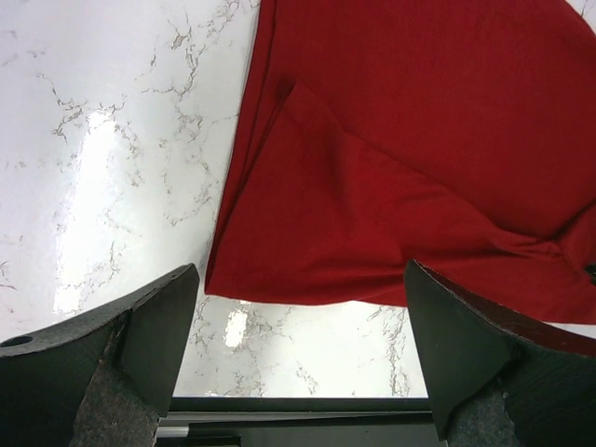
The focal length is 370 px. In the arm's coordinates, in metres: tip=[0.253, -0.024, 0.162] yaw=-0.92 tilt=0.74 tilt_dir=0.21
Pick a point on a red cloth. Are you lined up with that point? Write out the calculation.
Red cloth: at (421, 129)
Where the gripper would land, going straight down: (232, 210)
Gap right in the picture ≈ 0.176 m
Gap up in the picture ≈ 0.062 m
Picture right, in the arm's axes = (cos(yaw), sin(yaw)) = (cos(-0.92), sin(-0.92)) = (0.606, -0.796)
Picture up, in the arm's axes = (-sin(yaw), cos(yaw)) = (0.796, 0.606)
Move = gap right × picture right + gap up × picture up = 0.176 × (0.606, -0.796) + 0.062 × (0.796, 0.606) = (0.156, -0.103) m
Target = tip + move = (0.253, -0.024) + (0.156, -0.103) = (0.409, -0.127) m
Length of the move = √(0.156² + (-0.103)²) = 0.187 m
Lined up (within 0.02 m)? 0.187 ≥ 0.02, so no
